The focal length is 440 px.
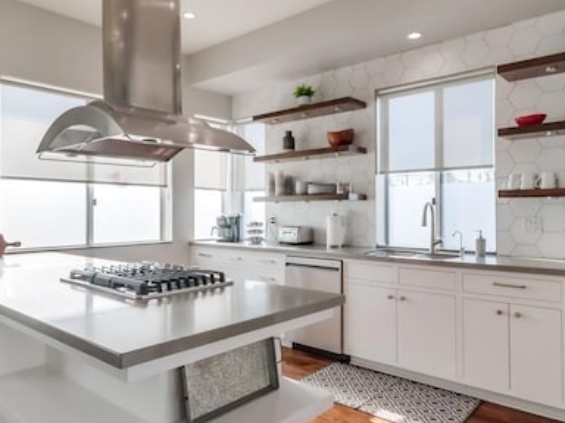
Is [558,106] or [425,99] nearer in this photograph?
[558,106]

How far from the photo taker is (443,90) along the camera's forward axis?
12.4ft

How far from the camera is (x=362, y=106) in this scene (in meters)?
4.14

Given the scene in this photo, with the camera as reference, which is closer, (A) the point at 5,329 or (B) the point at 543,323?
(A) the point at 5,329

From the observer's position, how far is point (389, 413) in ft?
9.23

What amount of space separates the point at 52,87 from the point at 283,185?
93.0 inches

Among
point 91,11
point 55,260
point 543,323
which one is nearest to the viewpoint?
point 543,323

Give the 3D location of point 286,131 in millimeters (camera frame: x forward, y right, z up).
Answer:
(4828, 38, 876)

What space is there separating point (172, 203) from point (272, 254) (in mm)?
1403

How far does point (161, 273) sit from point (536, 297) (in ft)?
7.27

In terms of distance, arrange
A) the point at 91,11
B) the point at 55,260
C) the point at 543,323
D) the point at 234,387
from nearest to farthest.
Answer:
the point at 234,387, the point at 543,323, the point at 55,260, the point at 91,11

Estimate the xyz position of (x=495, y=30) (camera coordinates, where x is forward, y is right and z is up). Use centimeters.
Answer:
(341, 163, 140)

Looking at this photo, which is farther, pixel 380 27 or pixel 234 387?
pixel 380 27

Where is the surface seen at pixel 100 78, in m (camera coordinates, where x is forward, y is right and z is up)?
(4.14, -1.71, 1.25)

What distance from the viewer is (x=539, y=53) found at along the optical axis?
3.20m

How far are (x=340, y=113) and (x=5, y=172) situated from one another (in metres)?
3.03

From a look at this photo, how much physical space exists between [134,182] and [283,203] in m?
1.59

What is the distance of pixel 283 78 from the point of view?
472cm

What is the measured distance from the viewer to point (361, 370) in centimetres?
354

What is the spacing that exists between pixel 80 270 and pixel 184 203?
2.59 m

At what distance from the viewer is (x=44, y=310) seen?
1.63 metres

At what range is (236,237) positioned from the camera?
500 centimetres

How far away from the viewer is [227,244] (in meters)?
4.53
